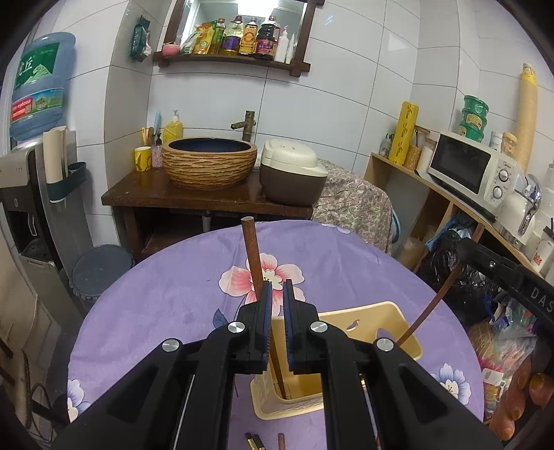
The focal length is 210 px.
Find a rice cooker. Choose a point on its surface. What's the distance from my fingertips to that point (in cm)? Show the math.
Where the fingertips would meet: at (277, 287), depth ≈ 13.1 cm
Rice cooker: at (293, 178), depth ≈ 64.3 cm
Ahead = object depth − fingertip depth = 64.3 − 13.1 = 51.2 cm
Right of the fingertips ≈ 4.9 cm
Down from the fingertips ≈ -20.0 cm
Distance = √(ahead² + right² + down²) = √(51.2² + 4.9² + (-20.0)²) = 55.2 cm
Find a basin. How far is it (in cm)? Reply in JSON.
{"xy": [195, 163], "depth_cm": 62.2}
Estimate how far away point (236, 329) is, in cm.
7.5
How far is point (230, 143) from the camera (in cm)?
88.4
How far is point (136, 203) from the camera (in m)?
0.613
